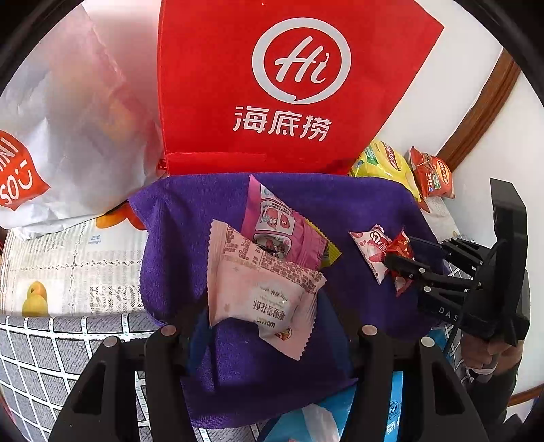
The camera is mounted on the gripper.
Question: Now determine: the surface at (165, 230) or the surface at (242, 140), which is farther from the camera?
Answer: The surface at (242, 140)

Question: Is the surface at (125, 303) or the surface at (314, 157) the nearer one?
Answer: The surface at (125, 303)

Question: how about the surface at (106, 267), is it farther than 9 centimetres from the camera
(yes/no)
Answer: Yes

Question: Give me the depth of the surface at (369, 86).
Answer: Approximately 14.2 centimetres

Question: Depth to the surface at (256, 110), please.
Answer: Approximately 15.9 centimetres

